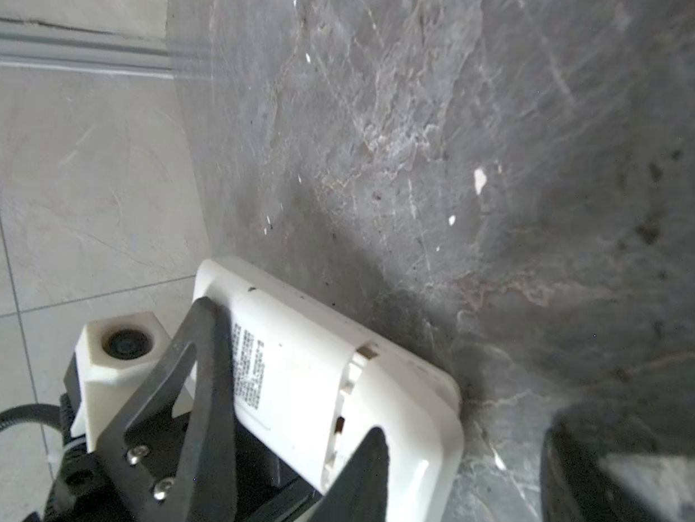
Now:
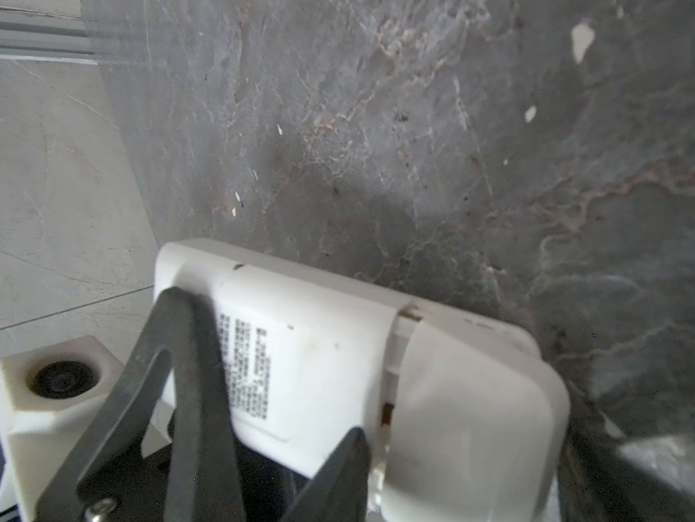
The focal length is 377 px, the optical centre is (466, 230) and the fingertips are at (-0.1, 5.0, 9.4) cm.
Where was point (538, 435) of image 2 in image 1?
[432, 458]
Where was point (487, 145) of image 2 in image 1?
[427, 233]
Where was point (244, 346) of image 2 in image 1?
[248, 351]
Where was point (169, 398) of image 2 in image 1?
[194, 379]
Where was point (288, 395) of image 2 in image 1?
[273, 395]
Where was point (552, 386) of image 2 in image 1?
[449, 427]
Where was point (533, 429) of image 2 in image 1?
[429, 452]
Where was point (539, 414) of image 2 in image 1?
[434, 443]
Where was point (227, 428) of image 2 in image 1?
[230, 410]
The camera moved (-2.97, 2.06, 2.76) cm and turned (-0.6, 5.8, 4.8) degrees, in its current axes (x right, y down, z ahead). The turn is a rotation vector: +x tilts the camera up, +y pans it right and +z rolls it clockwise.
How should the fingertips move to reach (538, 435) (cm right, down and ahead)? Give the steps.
Match in image 1: (432, 458)
Lens distortion: small
Without the rotation = (432, 458) rotated by (0.6, -5.8, -4.8) degrees = (413, 459)
Disparity in x = 413 - 538 = -125 px
Pixels from centre = 413 - 466 = -53 px
Depth = (focal length * move right - pixels from centre * move ahead) / disparity = (377 * (-2.97) - (-53) * 2.76) / (-125) = (-1119.69 - (-146.28)) / (-125) = -973.41 / (-125) = 7.8 cm
Right of the camera: about 1.5 cm
Down from the camera: about 4.0 cm
Offset = (right, down, depth) - fingertips = (1.5, 4.0, 7.8) - (-0.1, 5.0, 9.4) = (1.6, -1.0, -1.6) cm
Between the fingers? maybe
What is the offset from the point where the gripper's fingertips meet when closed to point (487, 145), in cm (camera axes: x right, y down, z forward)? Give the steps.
Match in image 1: (427, 233)
Lens distortion: small
Without the rotation = (427, 233) rotated by (0.6, -5.8, -4.8) degrees = (388, 234)
Disparity in x = 388 - 487 = -99 px
Pixels from centre = 388 - 466 = -78 px
Depth = (focal length * move right - pixels from centre * move ahead) / disparity = (377 * (-2.97) - (-78) * 2.76) / (-99) = (-1119.69 - (-215.28)) / (-99) = -904.41 / (-99) = 9.1 cm
Right of the camera: about 0.5 cm
Down from the camera: about -1.9 cm
Offset = (right, down, depth) - fingertips = (0.5, -1.9, 9.1) - (-0.1, 5.0, 9.4) = (0.6, -6.9, -0.3) cm
Between the fingers? no
